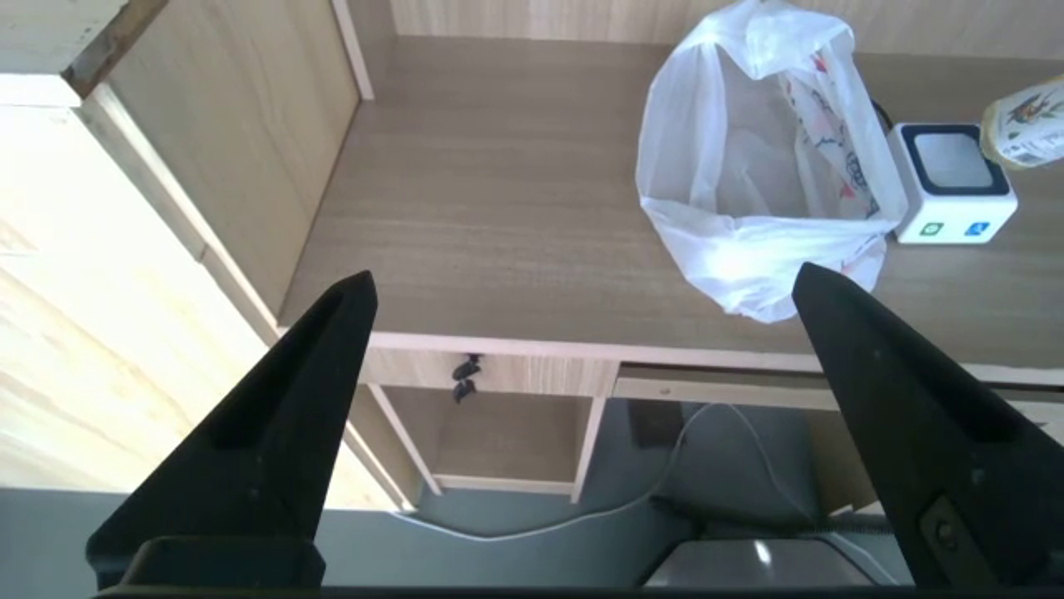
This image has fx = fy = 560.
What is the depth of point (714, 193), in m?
0.55
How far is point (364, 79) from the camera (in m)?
0.64
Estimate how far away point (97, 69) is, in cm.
28.5
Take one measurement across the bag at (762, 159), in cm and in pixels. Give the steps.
Real span ~ 21.7 cm
Endpoints: (641, 200), (880, 120)
Apparent span = sqrt((880 - 641)**2 + (200 - 120)**2) = 252 px
